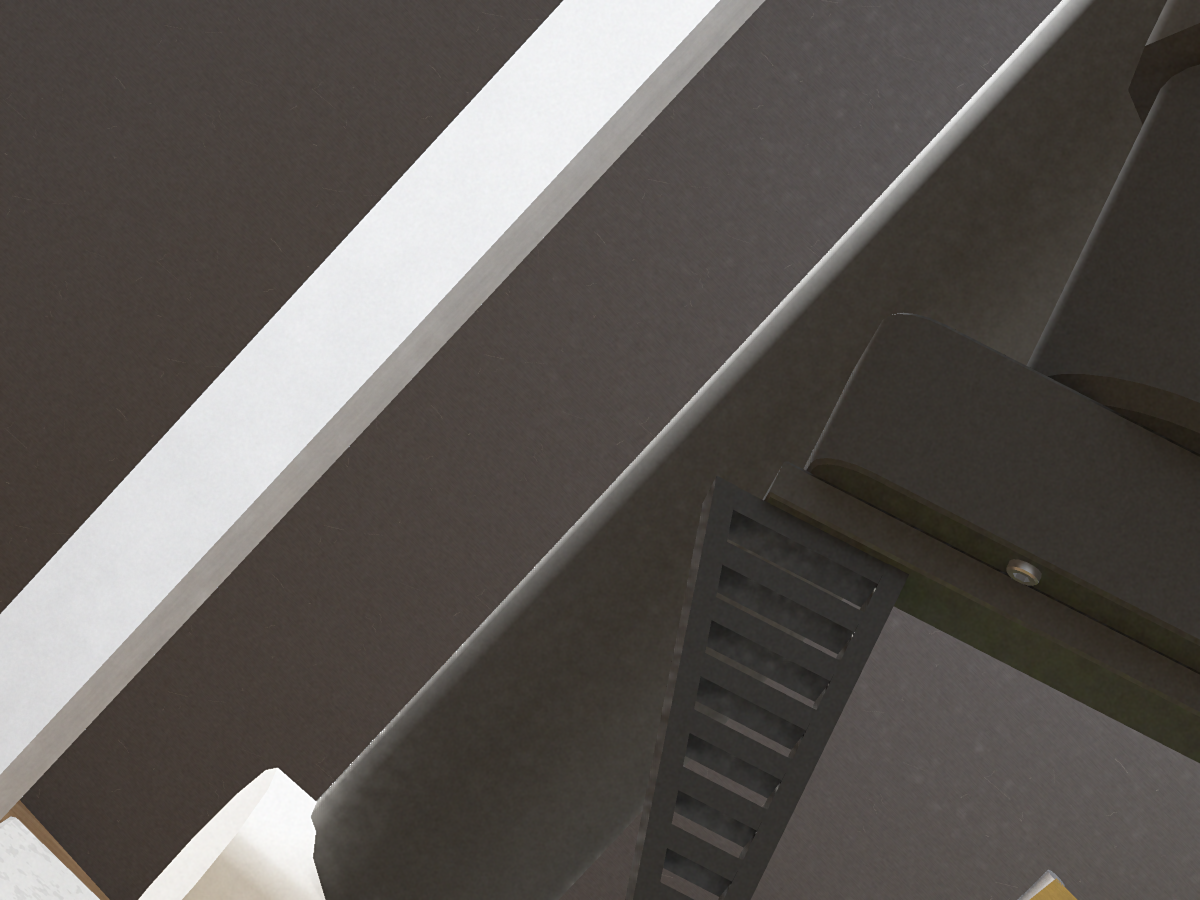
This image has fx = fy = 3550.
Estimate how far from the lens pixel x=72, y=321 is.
3.28 m.
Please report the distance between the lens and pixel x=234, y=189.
3.23 m.
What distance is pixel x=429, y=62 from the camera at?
3.18 m.
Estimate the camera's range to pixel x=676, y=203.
3.12 m.
